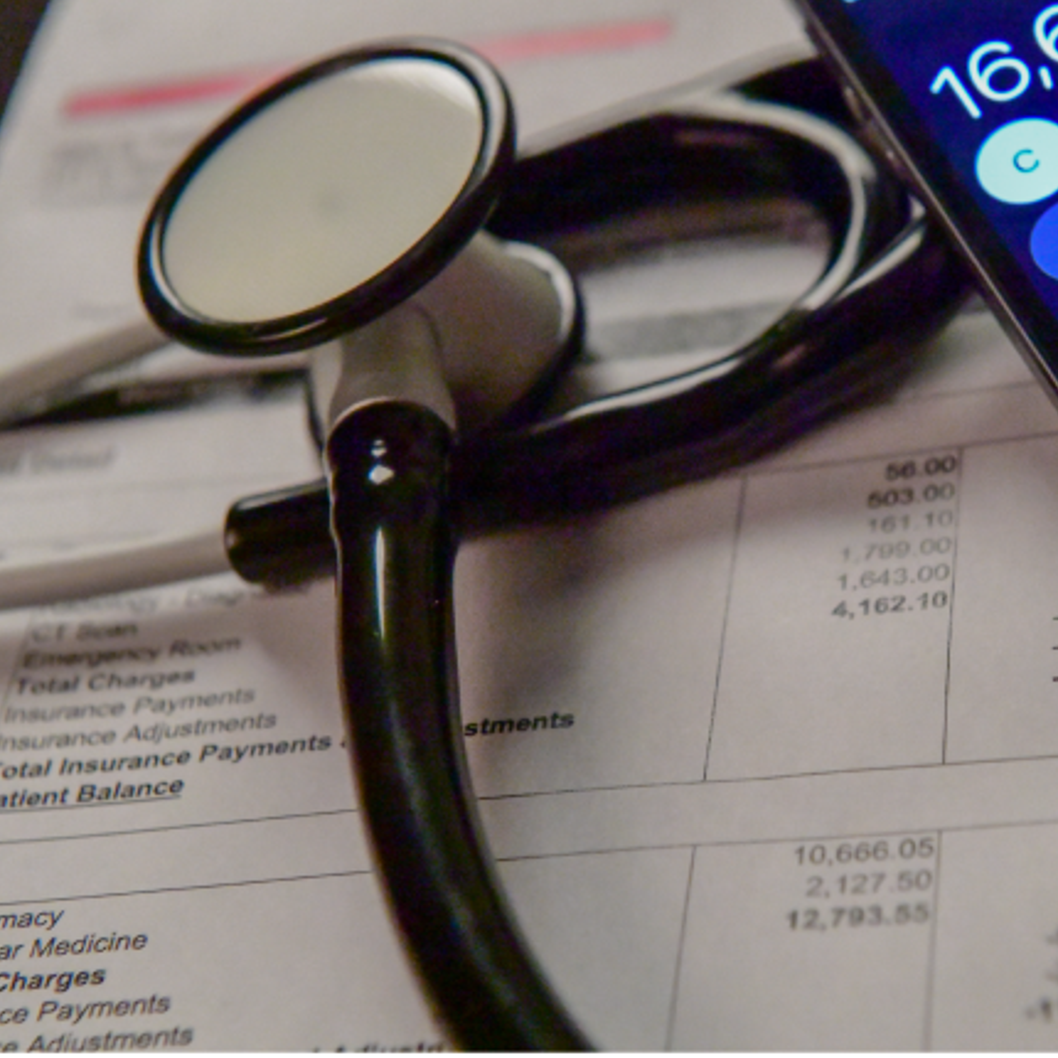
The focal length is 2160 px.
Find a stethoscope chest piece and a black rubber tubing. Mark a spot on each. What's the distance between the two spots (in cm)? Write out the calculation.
Stethoscope chest piece: pixel (360, 230), depth ≈ 23.5 cm
Black rubber tubing: pixel (421, 731), depth ≈ 21.3 cm
Gap across the image ≈ 5.4 cm
Depth gap = 23.5 − 21.3 = 2.2 cm
Total distance = √(gap across the image² + depth gap²) = √(5.4² + 2.2²) = 5.8 cm
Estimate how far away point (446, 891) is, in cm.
20.4
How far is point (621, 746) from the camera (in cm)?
22.8
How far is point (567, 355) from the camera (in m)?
0.259
